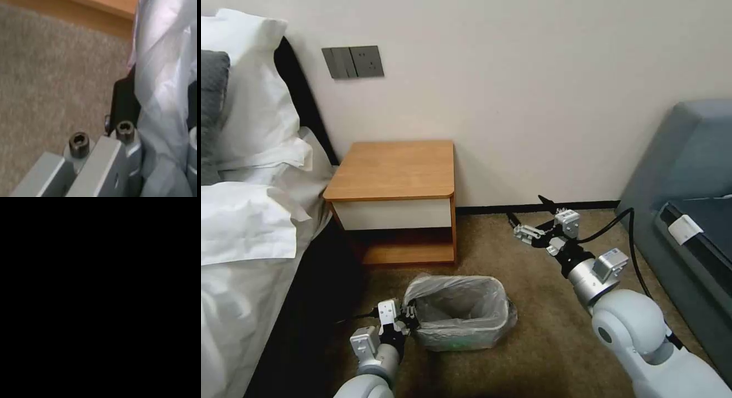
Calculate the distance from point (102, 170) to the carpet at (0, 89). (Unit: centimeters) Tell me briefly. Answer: About 36.0 centimeters apart.
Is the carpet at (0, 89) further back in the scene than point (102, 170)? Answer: Yes
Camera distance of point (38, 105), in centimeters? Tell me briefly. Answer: 40.3 centimeters, roughly.
